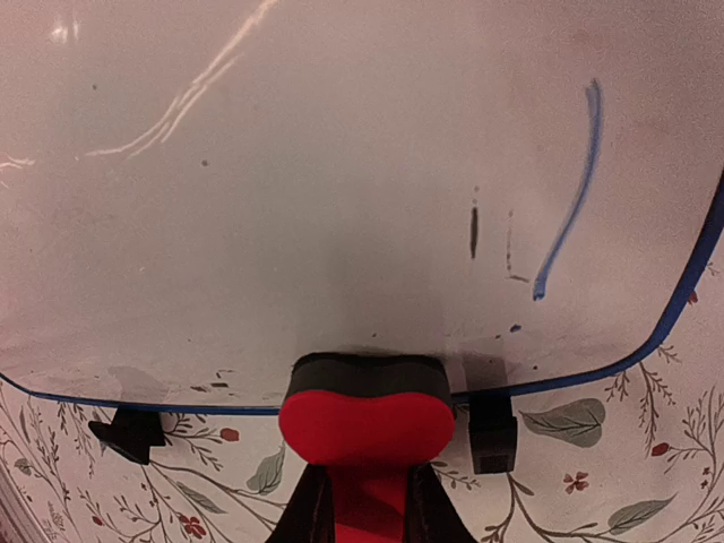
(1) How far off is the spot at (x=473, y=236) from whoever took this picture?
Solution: 2.4 inches
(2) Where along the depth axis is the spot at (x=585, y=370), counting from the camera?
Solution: 3.7 inches
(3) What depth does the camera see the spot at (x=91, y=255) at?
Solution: 2.6 inches
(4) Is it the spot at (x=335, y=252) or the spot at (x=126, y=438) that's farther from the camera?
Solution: The spot at (x=126, y=438)
